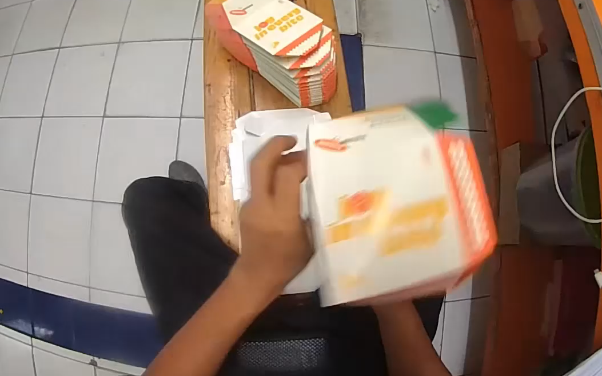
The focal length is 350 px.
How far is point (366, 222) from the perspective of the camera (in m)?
0.259

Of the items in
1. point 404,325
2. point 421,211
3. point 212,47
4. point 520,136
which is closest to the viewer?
point 421,211

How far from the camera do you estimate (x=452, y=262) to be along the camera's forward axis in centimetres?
24.7

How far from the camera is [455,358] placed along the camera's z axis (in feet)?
3.526

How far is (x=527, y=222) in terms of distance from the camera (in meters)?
0.726

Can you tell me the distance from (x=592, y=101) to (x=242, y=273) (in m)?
0.468

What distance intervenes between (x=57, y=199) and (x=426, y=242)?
1.216 meters

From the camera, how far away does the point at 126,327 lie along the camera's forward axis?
98.1 cm

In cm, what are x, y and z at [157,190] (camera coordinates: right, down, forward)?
(-24.0, 0.9, 55.7)

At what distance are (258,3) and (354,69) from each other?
65.8 centimetres

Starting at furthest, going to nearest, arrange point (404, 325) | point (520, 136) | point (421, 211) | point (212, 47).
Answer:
point (520, 136) → point (212, 47) → point (404, 325) → point (421, 211)

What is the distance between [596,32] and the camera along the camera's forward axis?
0.991 ft

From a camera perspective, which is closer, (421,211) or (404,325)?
(421,211)

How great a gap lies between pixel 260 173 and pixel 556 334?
3.124 feet

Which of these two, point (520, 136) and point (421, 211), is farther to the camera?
point (520, 136)

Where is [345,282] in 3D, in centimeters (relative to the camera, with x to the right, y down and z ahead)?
(3.2, 6.8, 24.6)

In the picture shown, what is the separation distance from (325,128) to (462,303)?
1035 millimetres

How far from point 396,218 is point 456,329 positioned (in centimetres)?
105.2

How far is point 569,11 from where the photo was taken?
337 mm

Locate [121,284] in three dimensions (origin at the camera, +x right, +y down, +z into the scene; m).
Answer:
(-0.574, 0.324, 1.006)

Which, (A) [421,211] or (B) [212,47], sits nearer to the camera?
(A) [421,211]

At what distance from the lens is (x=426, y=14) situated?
1171mm

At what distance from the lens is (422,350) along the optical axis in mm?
346
